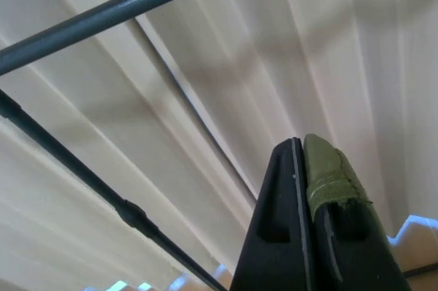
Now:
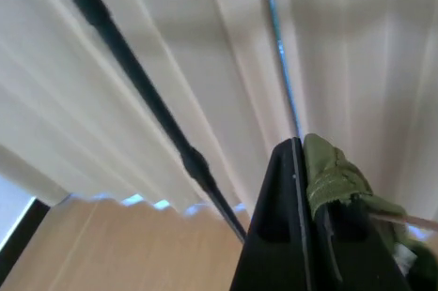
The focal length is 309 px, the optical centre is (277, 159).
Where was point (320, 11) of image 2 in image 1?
[214, 70]
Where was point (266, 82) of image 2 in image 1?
[193, 137]
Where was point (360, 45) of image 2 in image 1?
[256, 87]
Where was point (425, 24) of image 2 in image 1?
[300, 59]
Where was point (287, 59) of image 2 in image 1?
[200, 113]
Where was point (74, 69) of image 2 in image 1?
[28, 172]
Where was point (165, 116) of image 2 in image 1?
[90, 177]
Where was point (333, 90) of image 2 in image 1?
[253, 129]
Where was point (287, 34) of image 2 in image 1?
[191, 93]
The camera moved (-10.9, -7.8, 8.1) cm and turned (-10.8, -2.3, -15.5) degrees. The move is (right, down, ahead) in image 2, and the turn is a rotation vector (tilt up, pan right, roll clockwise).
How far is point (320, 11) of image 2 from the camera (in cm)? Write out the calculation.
In image 1: (214, 70)
Lens distortion: small
With the camera's turn undone = (214, 70) rotated by (10.8, 2.3, 15.5) degrees = (258, -10)
Disparity in x = 258 - 320 = -62 px
Pixels from centre = 258 - 277 = -19 px
Depth = (focal length * move right - pixels from centre * move ahead) / disparity = (309 * (-10.9) - (-19) * 8.1) / (-62) = (-3368.1 - (-153.9)) / (-62) = -3214.2 / (-62) = 51.8 cm
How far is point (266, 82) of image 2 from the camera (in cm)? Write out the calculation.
In image 1: (193, 137)
Lens distortion: small
With the camera's turn undone = (193, 137) rotated by (10.8, 2.3, 15.5) degrees = (220, 57)
Disparity in x = 220 - 266 = -46 px
Pixels from centre = 220 - 277 = -57 px
Depth = (focal length * move right - pixels from centre * move ahead) / disparity = (309 * (-10.9) - (-57) * 8.1) / (-46) = (-3368.1 - (-461.7)) / (-46) = -2906.4 / (-46) = 63.2 cm
